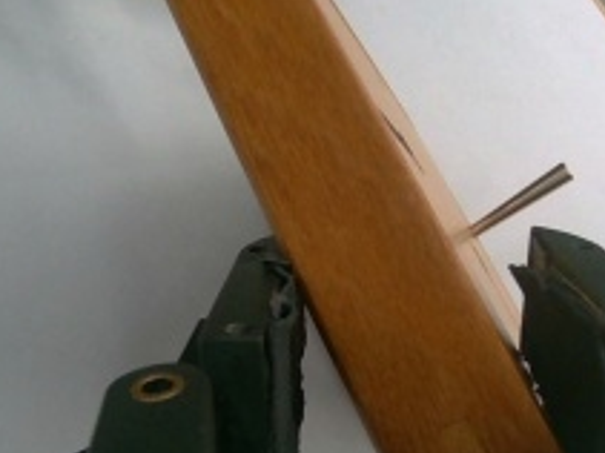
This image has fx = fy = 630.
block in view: Yes
